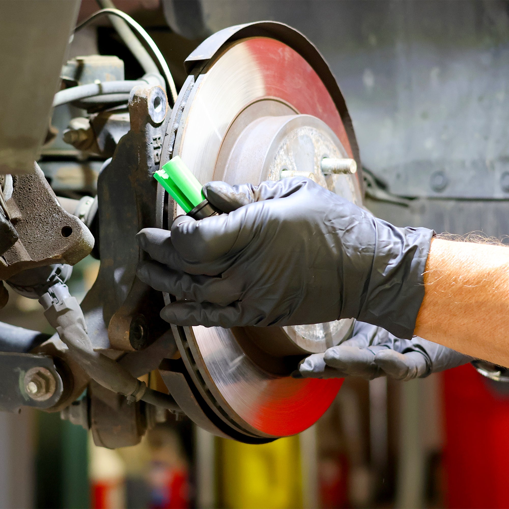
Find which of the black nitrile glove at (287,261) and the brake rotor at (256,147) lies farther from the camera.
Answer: The brake rotor lies farther out.
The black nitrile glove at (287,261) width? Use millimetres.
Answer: My estimate is 99 millimetres.
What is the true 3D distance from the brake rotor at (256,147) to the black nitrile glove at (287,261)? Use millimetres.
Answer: Estimated: 123 millimetres.
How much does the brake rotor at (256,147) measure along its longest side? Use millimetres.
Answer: About 336 millimetres.
